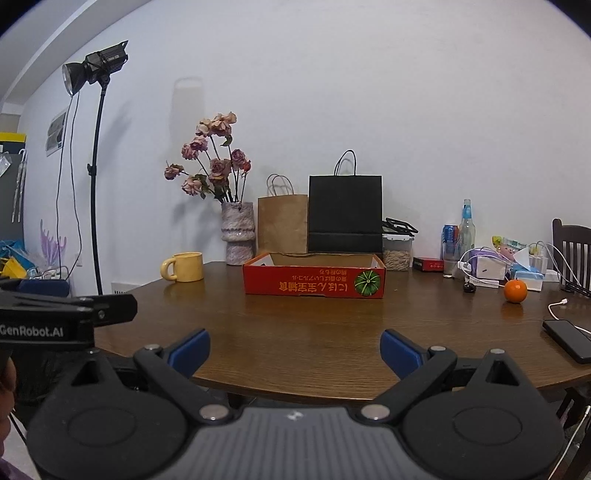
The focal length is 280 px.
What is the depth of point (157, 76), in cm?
109.0
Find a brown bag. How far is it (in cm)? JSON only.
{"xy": [282, 229], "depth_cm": 101.1}
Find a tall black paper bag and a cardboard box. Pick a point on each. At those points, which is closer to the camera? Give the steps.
Tall black paper bag: pixel (343, 205), depth ≈ 90.3 cm
Cardboard box: pixel (341, 276), depth ≈ 60.1 cm
Compare the depths: 60.1 < 90.3
Answer: cardboard box
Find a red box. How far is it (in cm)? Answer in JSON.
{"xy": [425, 264], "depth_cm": 87.0}
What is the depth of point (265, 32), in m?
0.928
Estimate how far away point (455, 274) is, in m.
0.767
